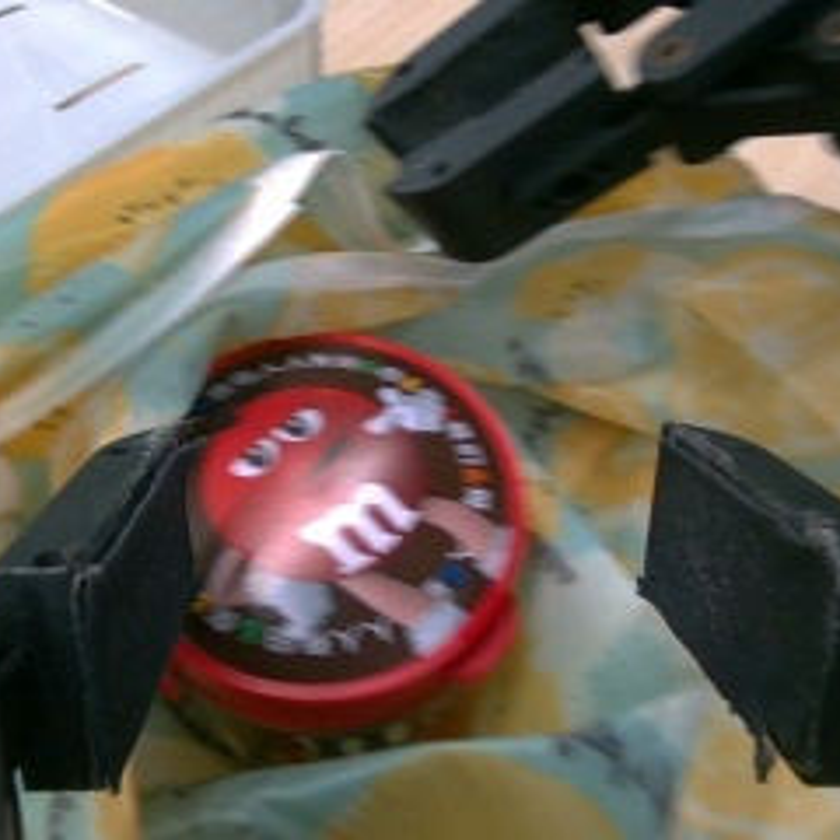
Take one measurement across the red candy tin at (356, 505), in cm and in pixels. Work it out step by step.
Actual size ~ 6.7 cm
Endpoints: (331, 750), (374, 340)
Size in the image = sqrt((374 - 331)**2 + (750 - 340)**2) = 412 px
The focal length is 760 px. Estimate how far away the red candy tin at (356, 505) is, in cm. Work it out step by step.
Depth = focal length * actual size / size in the image = 760 * 6.7 / 412 = 12.4 cm
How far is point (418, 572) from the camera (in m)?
0.11
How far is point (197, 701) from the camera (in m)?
0.11
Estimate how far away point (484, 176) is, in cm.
12.4
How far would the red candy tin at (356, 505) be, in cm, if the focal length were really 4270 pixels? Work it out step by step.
Depth = focal length * actual size / size in the image = 4270 * 6.7 / 412 = 69.4 cm
